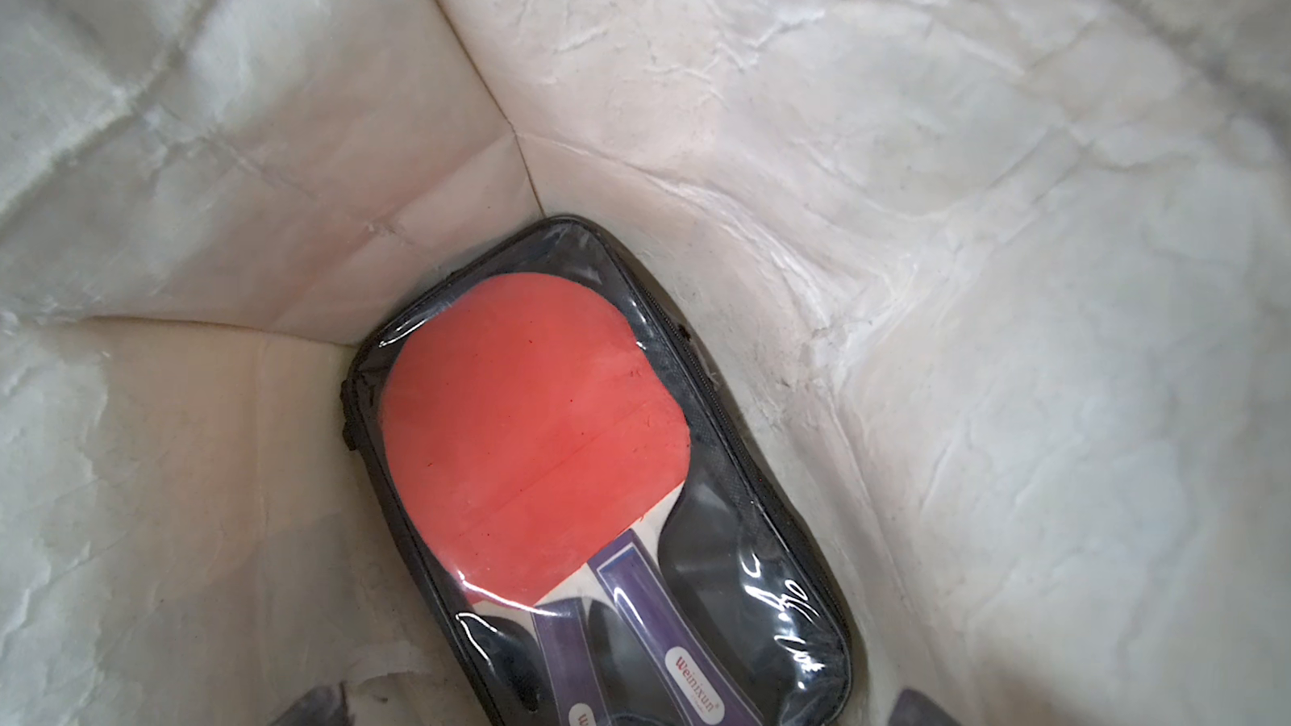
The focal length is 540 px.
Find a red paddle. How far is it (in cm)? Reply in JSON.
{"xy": [532, 420], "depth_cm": 28.8}
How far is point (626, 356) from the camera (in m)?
0.29
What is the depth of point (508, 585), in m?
0.28
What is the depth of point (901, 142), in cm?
11.0
